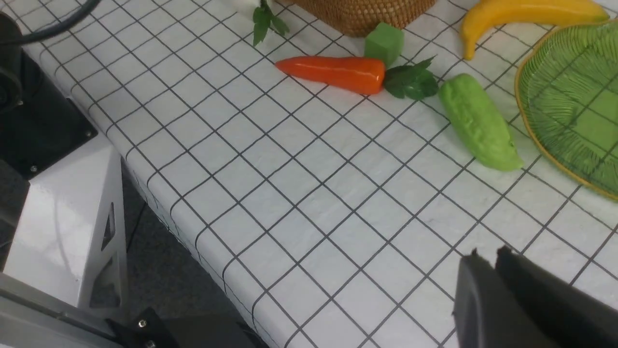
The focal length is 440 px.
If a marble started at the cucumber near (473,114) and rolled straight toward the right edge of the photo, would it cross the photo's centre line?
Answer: no
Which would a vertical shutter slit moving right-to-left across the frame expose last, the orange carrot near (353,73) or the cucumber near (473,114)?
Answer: the orange carrot
